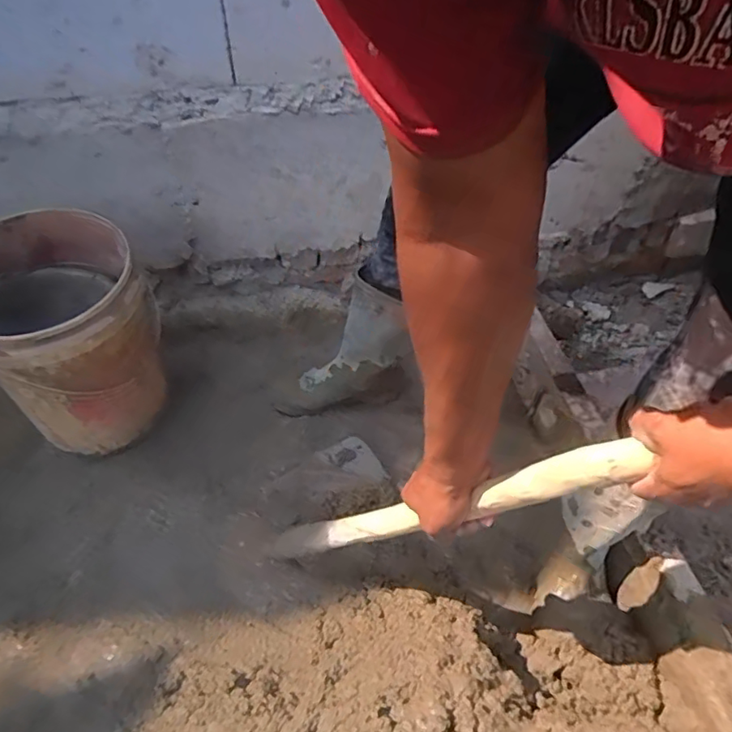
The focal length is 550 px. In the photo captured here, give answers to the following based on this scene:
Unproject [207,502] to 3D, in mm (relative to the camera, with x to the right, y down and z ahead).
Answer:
(-294, 253, 974)

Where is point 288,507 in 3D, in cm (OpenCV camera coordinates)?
(-13.3, 24.1, 91.2)

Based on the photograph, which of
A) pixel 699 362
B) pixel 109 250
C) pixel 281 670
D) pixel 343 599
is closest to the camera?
pixel 699 362

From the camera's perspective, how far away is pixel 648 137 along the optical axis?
44.4cm

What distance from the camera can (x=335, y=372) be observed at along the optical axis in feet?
3.530

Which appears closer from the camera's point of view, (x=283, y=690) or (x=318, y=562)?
(x=283, y=690)

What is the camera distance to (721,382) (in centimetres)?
54.8

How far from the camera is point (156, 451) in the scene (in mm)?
1033

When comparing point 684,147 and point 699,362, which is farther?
point 699,362

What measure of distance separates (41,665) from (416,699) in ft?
1.901

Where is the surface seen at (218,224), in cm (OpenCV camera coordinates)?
(-28.9, -27.2, 106.8)

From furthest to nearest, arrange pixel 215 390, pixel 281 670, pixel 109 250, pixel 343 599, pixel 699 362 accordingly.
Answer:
1. pixel 215 390
2. pixel 109 250
3. pixel 343 599
4. pixel 281 670
5. pixel 699 362

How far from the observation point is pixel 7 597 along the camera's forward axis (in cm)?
84.1

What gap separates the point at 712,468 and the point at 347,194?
88.3 cm

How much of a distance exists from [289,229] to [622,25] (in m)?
0.934

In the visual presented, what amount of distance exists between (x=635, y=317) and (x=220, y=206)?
2.975 feet

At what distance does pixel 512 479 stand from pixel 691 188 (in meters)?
0.977

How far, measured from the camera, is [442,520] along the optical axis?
0.533m

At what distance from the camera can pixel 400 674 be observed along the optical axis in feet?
2.217

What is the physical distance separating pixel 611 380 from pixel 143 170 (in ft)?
3.464

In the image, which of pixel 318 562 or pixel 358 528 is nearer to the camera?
pixel 358 528

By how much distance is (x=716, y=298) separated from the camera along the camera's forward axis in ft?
1.842

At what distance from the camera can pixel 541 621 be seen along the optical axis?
2.628 feet
